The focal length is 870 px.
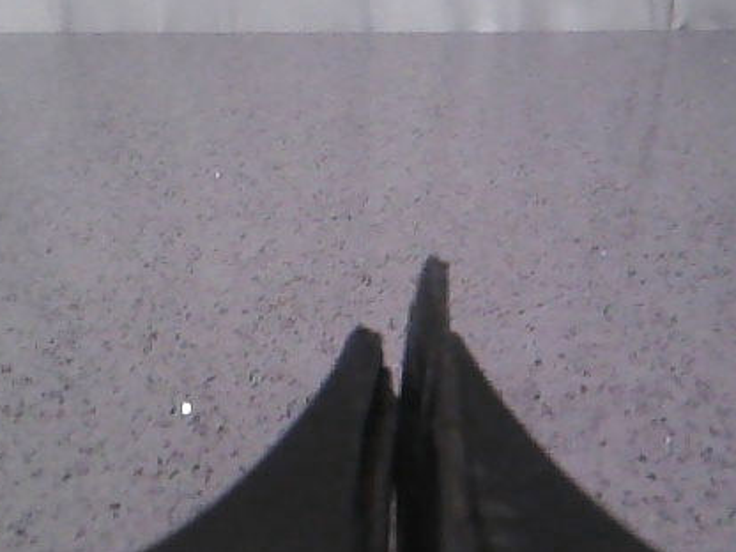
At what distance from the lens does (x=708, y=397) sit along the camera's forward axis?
0.936ft

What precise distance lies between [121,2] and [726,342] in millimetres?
597

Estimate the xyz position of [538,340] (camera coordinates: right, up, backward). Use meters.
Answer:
(0.062, -0.024, -0.317)

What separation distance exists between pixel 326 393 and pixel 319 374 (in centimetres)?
20.7

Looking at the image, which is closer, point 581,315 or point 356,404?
point 356,404

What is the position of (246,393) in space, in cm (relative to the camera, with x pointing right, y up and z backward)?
(-4.0, -3.9, -29.6)

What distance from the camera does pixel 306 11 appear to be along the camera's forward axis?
730 millimetres

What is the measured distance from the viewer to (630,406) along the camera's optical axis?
28.3 centimetres

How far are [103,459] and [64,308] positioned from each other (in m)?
0.096

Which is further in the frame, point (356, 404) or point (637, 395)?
point (637, 395)

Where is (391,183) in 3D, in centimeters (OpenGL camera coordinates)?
(1.2, 4.8, -44.7)

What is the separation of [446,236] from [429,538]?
1.030 ft

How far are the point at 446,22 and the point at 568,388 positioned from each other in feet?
1.664

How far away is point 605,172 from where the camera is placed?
45.0cm

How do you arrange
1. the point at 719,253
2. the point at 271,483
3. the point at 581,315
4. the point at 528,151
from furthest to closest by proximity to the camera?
1. the point at 528,151
2. the point at 719,253
3. the point at 581,315
4. the point at 271,483

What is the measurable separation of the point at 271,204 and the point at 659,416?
22.0 centimetres

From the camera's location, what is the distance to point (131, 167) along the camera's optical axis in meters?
0.477

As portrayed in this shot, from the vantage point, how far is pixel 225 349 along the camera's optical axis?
0.320 meters

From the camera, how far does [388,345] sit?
1.043 ft

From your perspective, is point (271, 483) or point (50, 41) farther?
point (50, 41)

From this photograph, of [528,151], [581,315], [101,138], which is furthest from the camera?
[101,138]

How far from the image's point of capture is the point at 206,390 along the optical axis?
299 millimetres

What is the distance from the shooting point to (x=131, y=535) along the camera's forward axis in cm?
24.5
